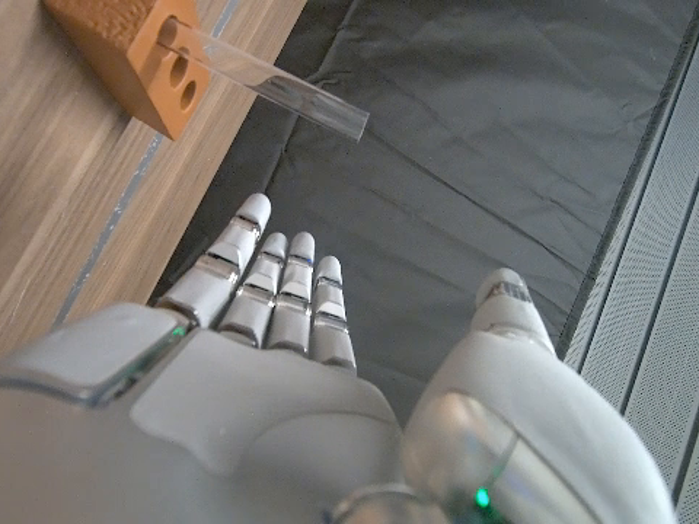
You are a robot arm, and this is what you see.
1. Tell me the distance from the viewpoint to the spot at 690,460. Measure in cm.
116.1 centimetres.
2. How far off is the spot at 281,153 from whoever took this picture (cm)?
58.7 centimetres.
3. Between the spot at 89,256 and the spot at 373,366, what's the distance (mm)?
511 millimetres.
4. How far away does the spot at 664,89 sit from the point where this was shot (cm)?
87.1 centimetres.
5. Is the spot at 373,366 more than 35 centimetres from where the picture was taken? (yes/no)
Yes.
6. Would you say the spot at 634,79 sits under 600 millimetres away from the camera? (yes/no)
No.
